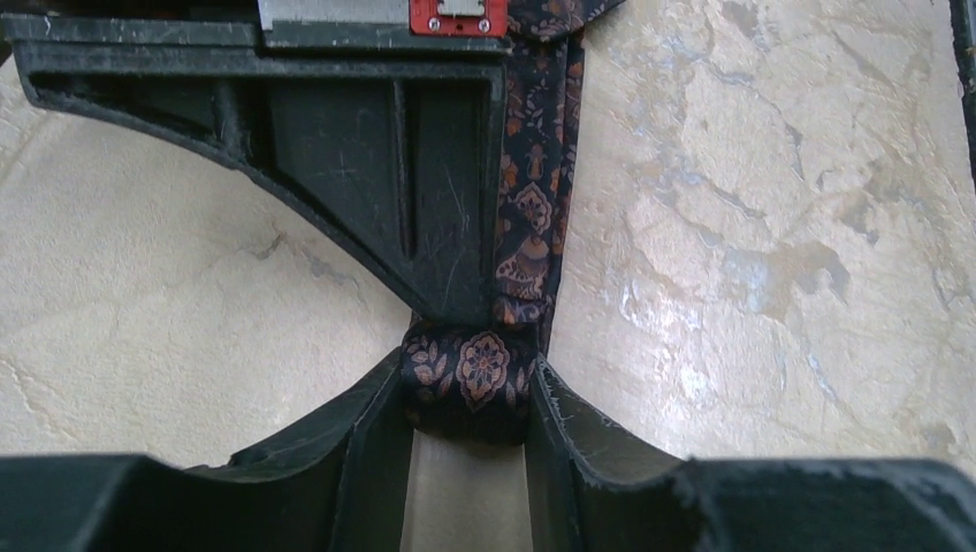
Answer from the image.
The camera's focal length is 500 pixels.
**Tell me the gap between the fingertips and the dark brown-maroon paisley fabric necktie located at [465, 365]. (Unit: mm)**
That's about 21mm.

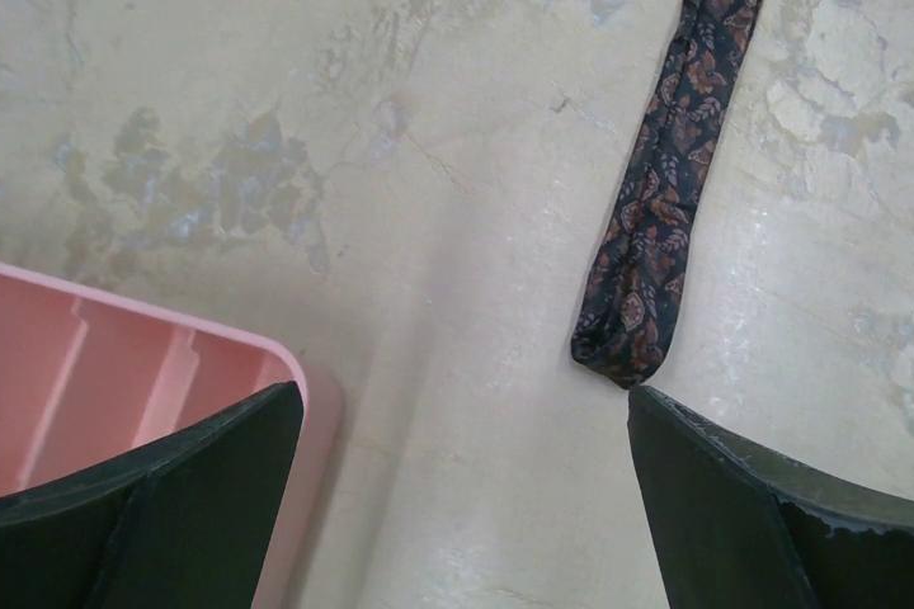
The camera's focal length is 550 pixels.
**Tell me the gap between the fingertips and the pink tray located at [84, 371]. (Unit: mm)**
That's about 227mm.

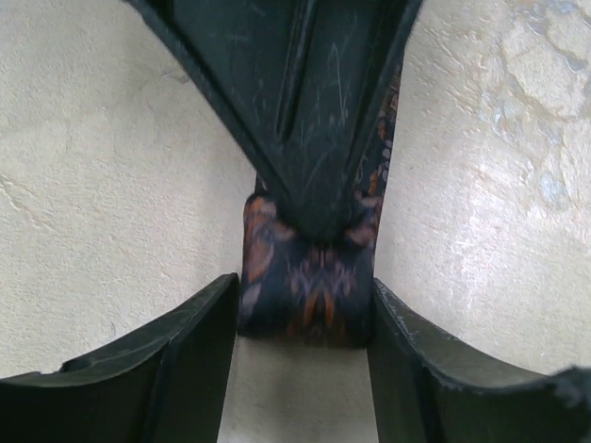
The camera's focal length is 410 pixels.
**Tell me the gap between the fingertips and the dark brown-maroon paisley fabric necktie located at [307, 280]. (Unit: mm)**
That's about 26mm.

